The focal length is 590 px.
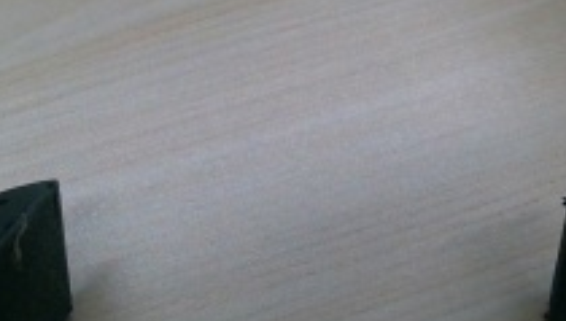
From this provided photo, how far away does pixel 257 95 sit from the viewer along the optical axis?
0.12m

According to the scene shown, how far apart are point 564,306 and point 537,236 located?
1.7 centimetres

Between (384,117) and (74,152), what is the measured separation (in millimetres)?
62

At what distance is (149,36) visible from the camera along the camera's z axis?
129 mm

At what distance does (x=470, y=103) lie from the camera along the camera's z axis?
12.1 centimetres

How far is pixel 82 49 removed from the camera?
0.13 m

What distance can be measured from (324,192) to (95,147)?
0.05 m

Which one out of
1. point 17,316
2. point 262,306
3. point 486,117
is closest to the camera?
point 17,316

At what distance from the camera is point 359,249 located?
105 millimetres

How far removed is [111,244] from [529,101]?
0.09 metres

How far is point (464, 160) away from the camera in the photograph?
0.12 meters

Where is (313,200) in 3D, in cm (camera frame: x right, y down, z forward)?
(0.6, 0.8, 10.9)

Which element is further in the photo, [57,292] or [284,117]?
[284,117]

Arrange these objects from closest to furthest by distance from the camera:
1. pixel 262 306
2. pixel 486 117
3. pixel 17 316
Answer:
1. pixel 17 316
2. pixel 262 306
3. pixel 486 117

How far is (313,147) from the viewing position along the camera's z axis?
0.12m

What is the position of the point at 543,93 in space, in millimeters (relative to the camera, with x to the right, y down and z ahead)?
(53, -14, 123)

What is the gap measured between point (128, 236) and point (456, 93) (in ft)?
0.24

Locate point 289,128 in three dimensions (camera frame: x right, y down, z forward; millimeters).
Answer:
(1, -6, 117)

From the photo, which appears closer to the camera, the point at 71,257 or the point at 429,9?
the point at 71,257

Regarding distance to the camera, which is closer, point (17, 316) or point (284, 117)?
point (17, 316)

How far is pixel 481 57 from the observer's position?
0.13 metres

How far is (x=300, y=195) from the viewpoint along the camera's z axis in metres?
0.11

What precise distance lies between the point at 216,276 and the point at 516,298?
0.169ft
